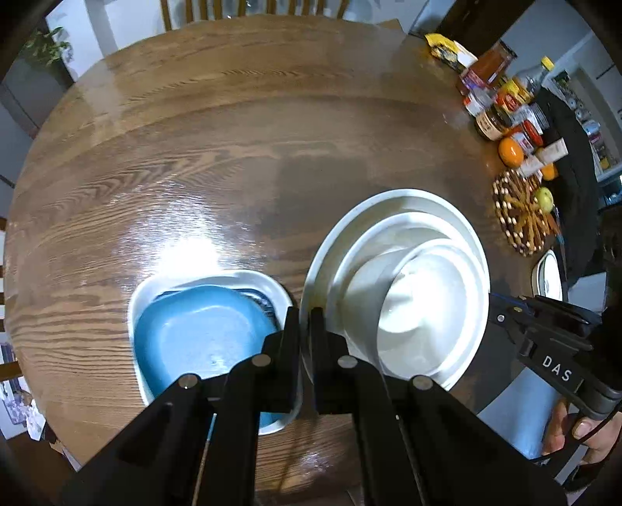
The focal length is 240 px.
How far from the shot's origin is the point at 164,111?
22.5 cm

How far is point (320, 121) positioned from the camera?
0.26 meters

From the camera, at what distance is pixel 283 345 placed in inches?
3.38

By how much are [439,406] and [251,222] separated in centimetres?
20.6

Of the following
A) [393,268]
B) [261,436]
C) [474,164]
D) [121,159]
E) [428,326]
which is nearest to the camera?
[393,268]

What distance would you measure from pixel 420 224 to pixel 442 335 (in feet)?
0.23

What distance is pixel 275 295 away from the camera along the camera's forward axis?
19.0 cm

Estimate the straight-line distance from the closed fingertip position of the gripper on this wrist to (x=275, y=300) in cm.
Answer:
6.8

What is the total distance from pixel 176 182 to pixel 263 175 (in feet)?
0.31

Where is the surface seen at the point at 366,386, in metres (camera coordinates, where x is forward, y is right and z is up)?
(0.064, 0.016, -0.041)

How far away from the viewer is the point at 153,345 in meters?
0.16

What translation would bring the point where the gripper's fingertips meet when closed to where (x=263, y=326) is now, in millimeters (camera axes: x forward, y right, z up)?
(43, -37, -20)

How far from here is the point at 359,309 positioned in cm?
10.7

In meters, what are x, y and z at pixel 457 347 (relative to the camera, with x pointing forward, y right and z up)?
(0.119, 0.089, -0.057)

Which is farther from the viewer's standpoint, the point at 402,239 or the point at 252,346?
the point at 252,346

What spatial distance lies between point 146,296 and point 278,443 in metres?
0.18

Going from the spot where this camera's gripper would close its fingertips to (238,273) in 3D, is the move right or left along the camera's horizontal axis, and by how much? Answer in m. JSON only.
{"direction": "left", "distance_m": 0.059}

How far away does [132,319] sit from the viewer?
153 mm

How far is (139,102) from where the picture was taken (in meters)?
0.22

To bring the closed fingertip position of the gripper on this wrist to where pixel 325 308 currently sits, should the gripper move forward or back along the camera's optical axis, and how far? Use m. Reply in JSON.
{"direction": "back", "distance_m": 0.021}

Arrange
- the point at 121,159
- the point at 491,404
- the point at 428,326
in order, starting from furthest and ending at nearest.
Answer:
the point at 491,404 → the point at 121,159 → the point at 428,326

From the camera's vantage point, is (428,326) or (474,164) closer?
(428,326)

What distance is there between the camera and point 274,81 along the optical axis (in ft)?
0.87

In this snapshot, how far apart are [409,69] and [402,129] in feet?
0.67

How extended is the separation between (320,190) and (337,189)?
0.061ft

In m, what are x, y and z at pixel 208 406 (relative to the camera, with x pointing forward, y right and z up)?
(0.064, -0.036, -0.053)

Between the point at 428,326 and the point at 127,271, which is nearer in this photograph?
the point at 428,326
